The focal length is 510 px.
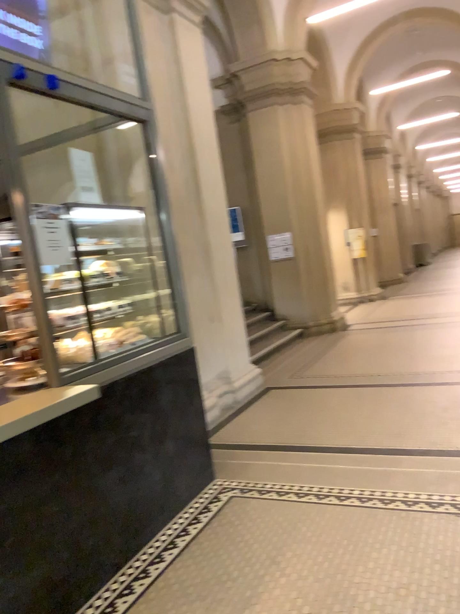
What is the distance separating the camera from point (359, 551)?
2.41 meters

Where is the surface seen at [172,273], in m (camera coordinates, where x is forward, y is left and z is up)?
(3.44, 0.39, 0.21)

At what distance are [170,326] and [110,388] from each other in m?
1.10

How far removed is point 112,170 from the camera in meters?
4.14

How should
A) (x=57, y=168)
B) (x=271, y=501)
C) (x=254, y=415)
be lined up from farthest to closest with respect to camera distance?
(x=254, y=415), (x=57, y=168), (x=271, y=501)

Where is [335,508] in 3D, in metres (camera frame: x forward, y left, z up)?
(2.83, -0.58, -1.12)

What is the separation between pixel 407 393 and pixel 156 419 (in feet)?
8.52

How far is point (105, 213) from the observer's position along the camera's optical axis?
296 centimetres

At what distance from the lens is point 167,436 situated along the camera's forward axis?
310cm

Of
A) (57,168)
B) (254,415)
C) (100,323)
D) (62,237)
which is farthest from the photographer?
(254,415)

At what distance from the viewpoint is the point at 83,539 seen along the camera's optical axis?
7.86 ft

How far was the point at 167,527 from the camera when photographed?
290 centimetres

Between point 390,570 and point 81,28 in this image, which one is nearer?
point 390,570

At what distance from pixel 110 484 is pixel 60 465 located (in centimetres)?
38

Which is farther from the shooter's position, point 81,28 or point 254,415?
point 254,415

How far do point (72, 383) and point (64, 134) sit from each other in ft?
6.57

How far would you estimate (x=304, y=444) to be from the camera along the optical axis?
383cm

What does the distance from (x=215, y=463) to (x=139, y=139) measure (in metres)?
2.64

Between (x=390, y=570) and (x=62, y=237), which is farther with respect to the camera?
(x=62, y=237)

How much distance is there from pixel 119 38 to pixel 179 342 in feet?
8.37

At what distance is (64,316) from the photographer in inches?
112

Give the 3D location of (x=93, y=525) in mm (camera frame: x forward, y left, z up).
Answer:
(2461, 662, -1058)

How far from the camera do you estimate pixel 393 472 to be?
3160 millimetres
